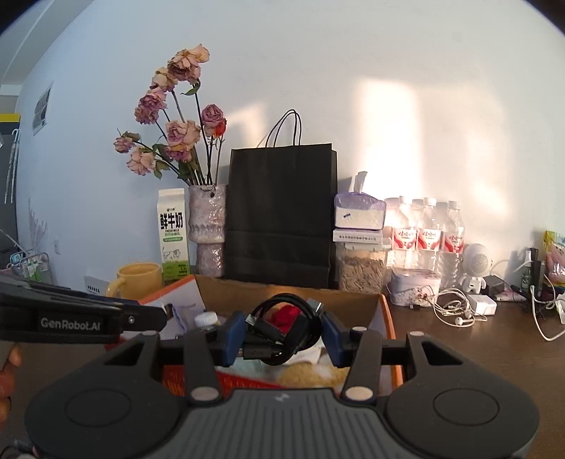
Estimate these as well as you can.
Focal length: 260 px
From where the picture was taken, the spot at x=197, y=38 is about 65.1 centimeters away.
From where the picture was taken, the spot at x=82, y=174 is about 96.1 centimeters away.
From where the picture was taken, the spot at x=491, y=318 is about 40.5 centimeters away.
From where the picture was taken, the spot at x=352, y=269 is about 54.1 centimeters away.
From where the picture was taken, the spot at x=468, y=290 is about 52.3 centimeters away.
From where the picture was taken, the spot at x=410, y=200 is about 55.7 centimeters away.
